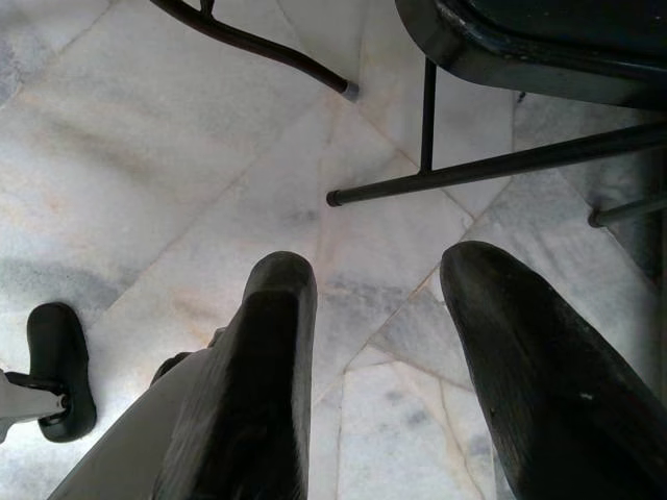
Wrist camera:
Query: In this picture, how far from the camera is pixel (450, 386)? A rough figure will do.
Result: 67 cm
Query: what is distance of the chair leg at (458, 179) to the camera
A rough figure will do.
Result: 46 cm
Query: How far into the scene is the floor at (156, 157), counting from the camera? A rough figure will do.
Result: 64 cm
